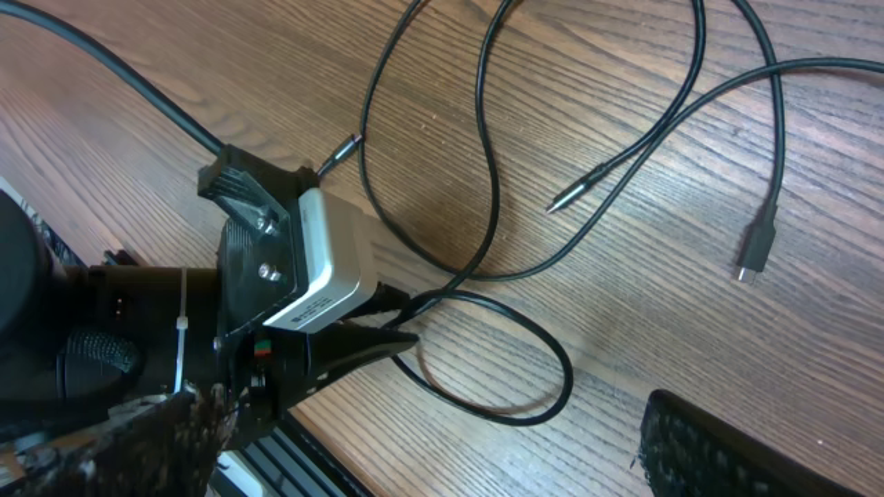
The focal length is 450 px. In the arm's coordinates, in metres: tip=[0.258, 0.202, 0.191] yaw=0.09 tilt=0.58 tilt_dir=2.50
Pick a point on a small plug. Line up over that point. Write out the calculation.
Small plug: pixel (763, 232)
Where the gripper would land: (584, 287)
Offset right in the image: about 0.090 m
Offset up in the image: about 0.035 m
Image right, in the arm's axes = (cos(yaw), sin(yaw)) = (cos(0.09), sin(0.09)) = (0.996, 0.090)
Image up, in the arm's axes = (-sin(yaw), cos(yaw)) = (-0.090, 0.996)
Move = offset right * image right + offset up * image up = 0.090 * (0.996, 0.090) + 0.035 * (-0.090, 0.996) = (0.086, 0.043) m
New position = tip + move = (0.258, 0.202) + (0.086, 0.043) = (0.344, 0.245) m
Distance to move = sqrt(0.086^2 + 0.043^2) = 0.096 m
Lined up before the move (within 0.02 m)? 0.096 >= 0.02, so no
